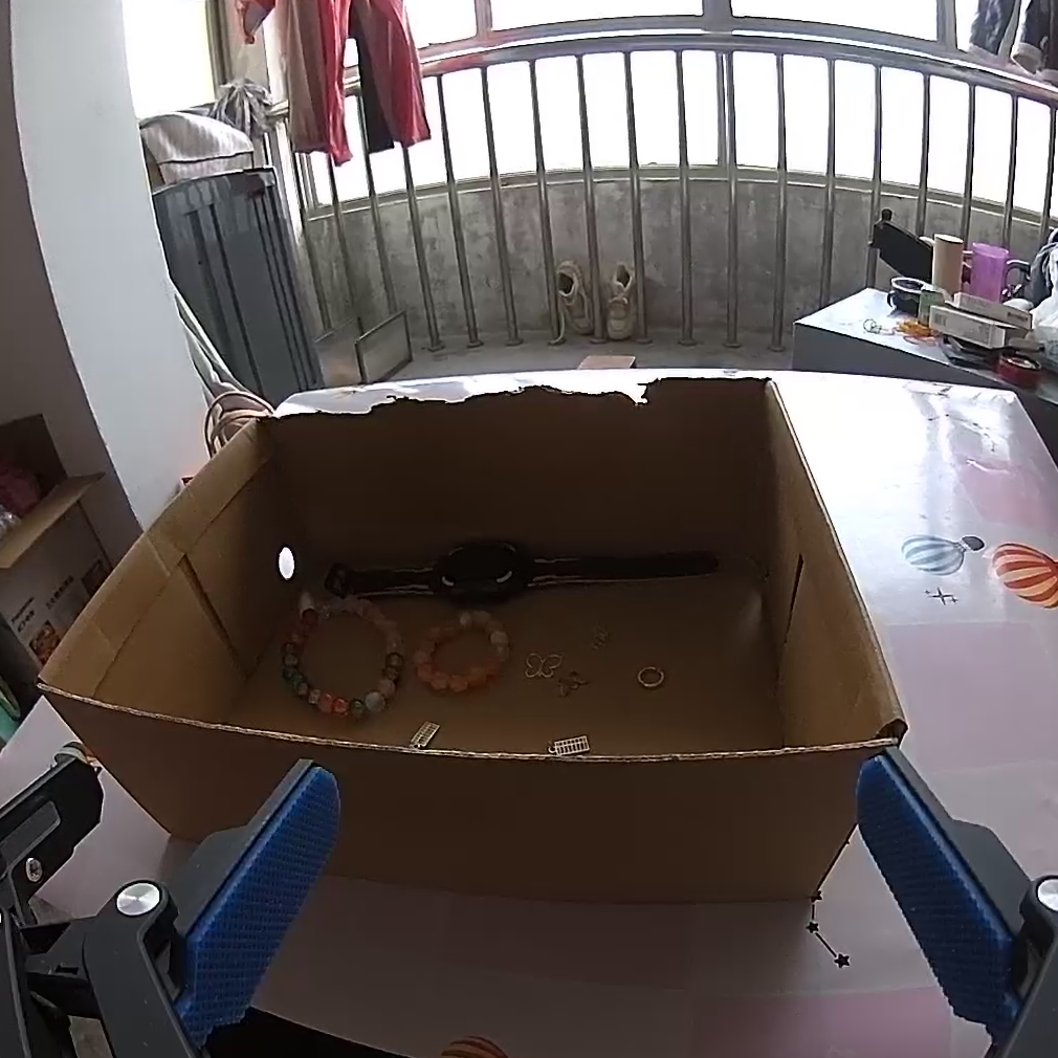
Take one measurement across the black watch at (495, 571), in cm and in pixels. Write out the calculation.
Physical size ≈ 23.3 cm
Opposite edges: (325, 589), (704, 551)
Apparent size = sqrt((704 - 325)^2 + (589 - 551)^2) = 381 px
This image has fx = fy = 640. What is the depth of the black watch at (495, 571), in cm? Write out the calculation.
Depth = focal length * physical size / apparent size = 640 * 23.3 / 381 = 39.1 cm
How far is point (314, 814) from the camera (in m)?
0.096
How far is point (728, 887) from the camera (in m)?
0.213
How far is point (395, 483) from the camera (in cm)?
36.4
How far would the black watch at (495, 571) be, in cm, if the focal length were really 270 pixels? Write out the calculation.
Depth = focal length * physical size / apparent size = 270 * 23.3 / 381 = 16.5 cm
